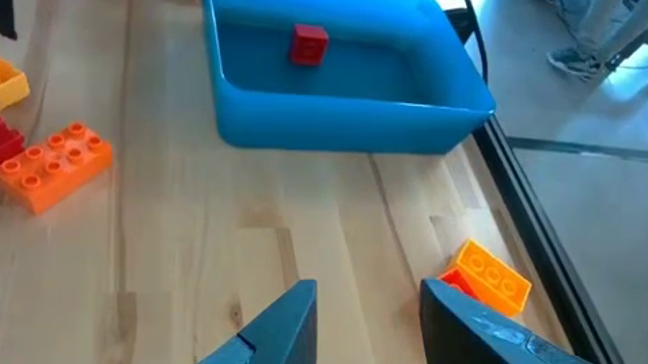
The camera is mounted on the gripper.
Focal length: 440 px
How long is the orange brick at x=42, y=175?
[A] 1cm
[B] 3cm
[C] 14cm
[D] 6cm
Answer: [D]
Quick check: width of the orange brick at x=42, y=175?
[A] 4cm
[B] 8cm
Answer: [A]
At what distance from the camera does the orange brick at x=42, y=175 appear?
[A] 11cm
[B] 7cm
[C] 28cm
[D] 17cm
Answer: [C]
